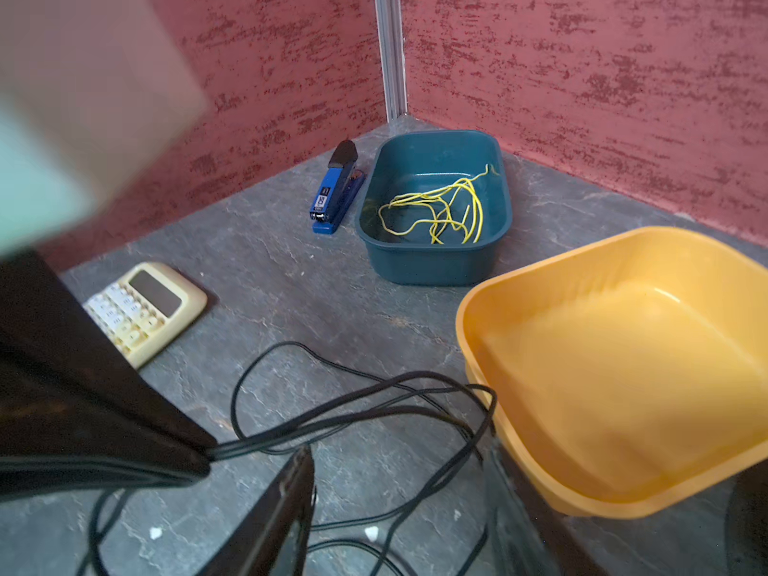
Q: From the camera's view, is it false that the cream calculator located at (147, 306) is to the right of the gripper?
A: Yes.
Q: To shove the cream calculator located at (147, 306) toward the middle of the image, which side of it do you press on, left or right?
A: Left.
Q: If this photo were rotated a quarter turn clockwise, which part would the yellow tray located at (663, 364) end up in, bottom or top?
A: Bottom.
